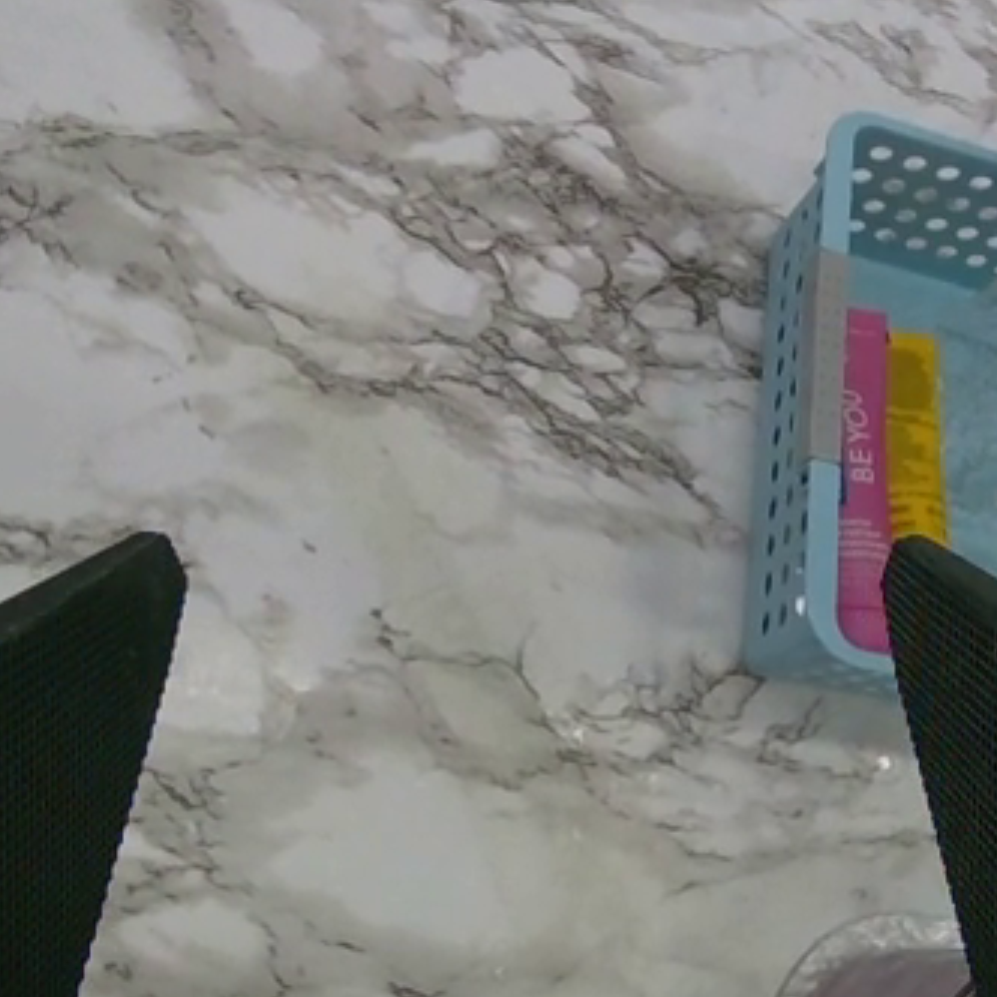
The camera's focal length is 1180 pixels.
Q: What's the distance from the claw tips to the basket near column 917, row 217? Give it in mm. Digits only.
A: 383
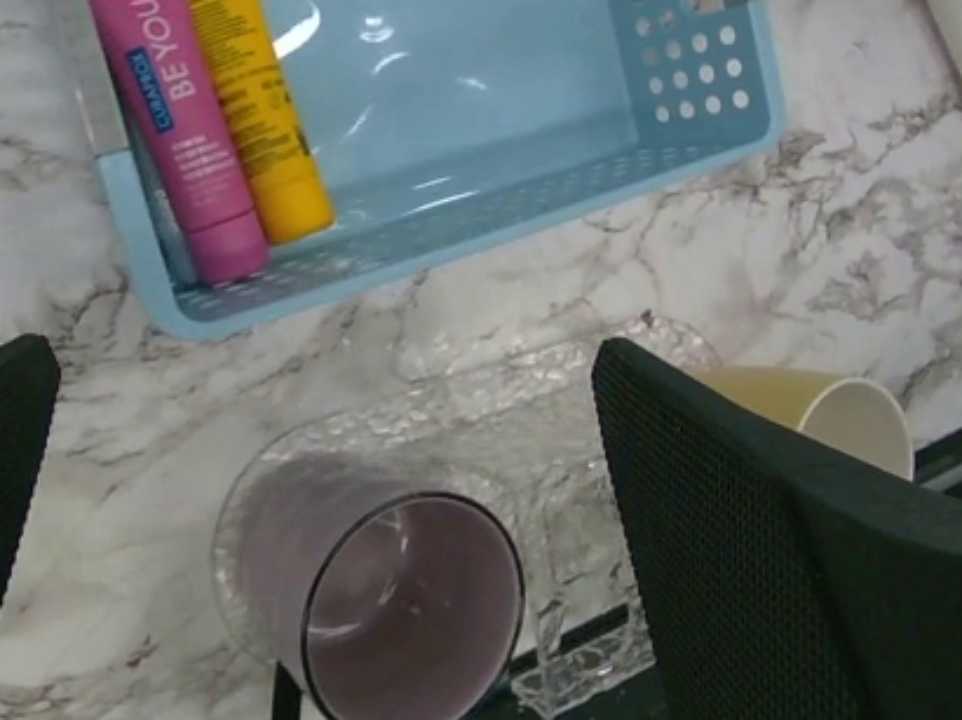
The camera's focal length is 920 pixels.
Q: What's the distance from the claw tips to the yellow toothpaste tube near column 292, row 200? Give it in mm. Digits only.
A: 218
